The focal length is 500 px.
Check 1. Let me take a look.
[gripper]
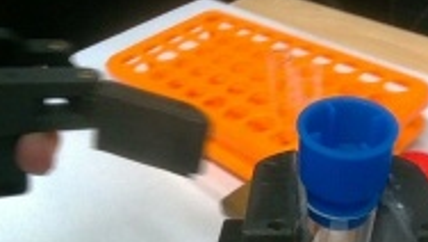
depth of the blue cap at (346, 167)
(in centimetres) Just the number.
6.4

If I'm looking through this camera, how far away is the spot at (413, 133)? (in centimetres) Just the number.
32.9

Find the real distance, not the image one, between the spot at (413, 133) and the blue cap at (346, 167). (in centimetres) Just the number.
29.1

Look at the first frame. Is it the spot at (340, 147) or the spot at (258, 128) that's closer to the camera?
spot at (340, 147)

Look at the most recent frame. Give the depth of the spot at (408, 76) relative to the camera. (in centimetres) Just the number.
33.1

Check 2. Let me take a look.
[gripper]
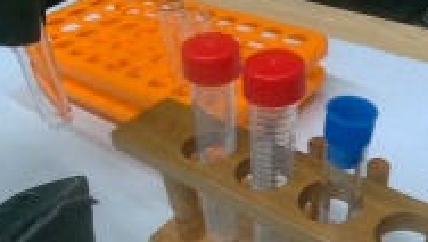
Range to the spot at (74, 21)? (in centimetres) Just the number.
44.5

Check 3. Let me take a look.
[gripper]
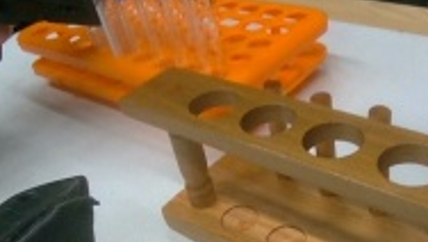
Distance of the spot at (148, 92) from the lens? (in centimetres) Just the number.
23.5

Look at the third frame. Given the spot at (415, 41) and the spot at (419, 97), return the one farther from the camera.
spot at (415, 41)

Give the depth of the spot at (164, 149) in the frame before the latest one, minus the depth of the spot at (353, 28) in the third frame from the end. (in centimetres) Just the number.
-35.0

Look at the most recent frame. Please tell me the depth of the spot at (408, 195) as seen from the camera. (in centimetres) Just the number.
14.4

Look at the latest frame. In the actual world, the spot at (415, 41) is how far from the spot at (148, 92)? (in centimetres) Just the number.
25.9

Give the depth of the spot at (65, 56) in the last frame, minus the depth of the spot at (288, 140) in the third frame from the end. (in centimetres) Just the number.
9.9

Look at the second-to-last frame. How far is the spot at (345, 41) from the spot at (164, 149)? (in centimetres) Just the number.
28.5

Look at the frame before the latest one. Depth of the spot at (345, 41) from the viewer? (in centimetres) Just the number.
44.5

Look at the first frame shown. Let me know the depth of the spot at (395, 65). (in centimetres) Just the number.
47.0

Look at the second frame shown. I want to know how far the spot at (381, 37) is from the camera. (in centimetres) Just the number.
48.4

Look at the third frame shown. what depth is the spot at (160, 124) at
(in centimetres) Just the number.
22.1

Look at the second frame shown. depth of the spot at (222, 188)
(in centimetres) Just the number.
18.4

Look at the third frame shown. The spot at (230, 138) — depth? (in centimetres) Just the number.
19.1

